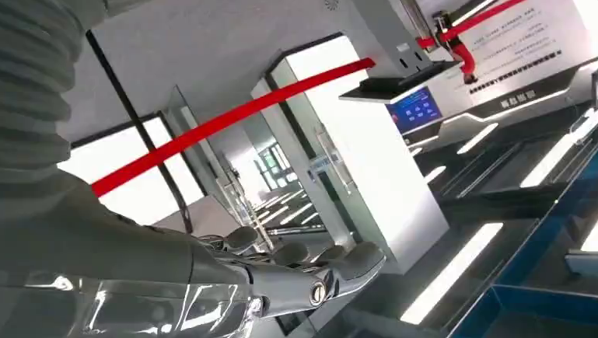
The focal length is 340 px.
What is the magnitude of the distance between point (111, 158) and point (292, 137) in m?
2.068

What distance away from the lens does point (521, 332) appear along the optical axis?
2.153 meters

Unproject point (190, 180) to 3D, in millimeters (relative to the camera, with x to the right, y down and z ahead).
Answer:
(-1088, 117, 3378)

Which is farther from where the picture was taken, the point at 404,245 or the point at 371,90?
the point at 404,245

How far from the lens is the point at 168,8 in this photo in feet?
6.152

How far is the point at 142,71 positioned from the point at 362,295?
318.1 centimetres

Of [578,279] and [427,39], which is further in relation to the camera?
[578,279]

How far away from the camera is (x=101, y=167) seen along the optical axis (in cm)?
296.4

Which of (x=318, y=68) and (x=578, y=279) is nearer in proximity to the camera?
(x=578, y=279)

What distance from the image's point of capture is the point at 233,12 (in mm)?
2294

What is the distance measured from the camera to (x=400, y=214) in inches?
151.31

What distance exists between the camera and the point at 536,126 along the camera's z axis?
22.257 ft

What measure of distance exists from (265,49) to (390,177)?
6.481 feet

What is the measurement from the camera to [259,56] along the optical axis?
10.850 feet

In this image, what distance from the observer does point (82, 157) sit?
2893 millimetres

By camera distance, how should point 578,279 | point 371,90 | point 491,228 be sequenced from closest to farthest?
point 371,90, point 578,279, point 491,228

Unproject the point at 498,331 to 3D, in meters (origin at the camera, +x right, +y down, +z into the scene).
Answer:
(1.329, 1.082, 2.220)

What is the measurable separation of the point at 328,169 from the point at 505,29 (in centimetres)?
554.0

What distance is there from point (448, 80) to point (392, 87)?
7753 millimetres

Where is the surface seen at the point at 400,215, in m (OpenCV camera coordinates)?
(1.161, 0.533, 3.839)

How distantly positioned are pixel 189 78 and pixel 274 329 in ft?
8.158

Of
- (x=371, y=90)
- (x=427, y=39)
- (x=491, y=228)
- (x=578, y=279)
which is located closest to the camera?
(x=371, y=90)

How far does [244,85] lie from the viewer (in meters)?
3.933
